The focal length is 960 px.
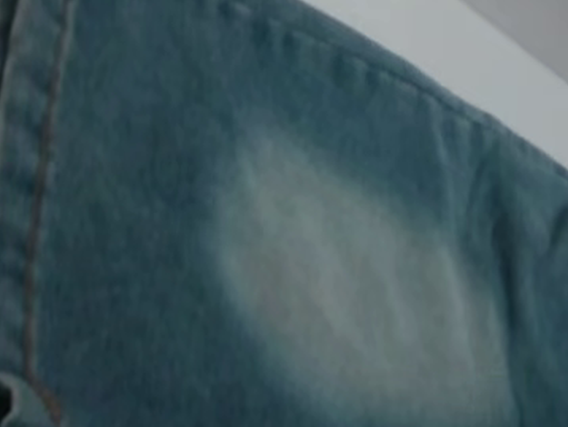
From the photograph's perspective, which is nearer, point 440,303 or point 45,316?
point 45,316

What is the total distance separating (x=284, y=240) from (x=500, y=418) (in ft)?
0.442

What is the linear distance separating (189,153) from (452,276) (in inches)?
6.01

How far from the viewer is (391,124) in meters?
0.408

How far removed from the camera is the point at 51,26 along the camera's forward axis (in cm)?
27.1

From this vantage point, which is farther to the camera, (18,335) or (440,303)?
(440,303)

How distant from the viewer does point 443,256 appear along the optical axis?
40.6cm

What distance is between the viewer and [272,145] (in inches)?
13.28

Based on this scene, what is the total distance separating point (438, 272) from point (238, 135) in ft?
0.390

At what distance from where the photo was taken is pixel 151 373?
25.6cm

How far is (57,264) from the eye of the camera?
0.244m

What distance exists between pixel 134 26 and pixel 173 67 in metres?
0.018

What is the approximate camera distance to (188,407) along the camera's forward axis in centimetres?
26.2

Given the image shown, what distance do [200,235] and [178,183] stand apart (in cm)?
1.7

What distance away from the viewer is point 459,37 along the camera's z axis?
0.500 m

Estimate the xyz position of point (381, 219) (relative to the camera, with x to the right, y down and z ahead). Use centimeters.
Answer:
(3.8, 0.3, 37.7)

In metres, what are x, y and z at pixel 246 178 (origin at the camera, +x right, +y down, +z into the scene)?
(-0.012, -0.012, 0.320)

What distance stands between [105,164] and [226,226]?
0.160 feet

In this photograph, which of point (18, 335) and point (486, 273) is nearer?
point (18, 335)

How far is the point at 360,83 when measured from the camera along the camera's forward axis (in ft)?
1.314

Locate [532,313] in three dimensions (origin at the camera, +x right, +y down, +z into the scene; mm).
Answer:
(114, 46, 448)
